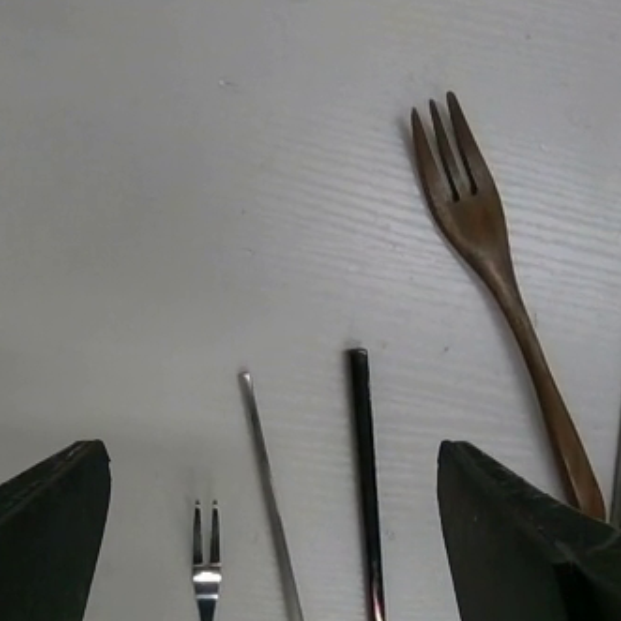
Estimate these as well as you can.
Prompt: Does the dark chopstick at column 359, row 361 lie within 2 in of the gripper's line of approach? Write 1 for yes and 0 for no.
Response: 0

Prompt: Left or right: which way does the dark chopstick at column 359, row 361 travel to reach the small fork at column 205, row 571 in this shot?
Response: Left.

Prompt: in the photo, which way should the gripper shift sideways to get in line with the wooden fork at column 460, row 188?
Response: Right.

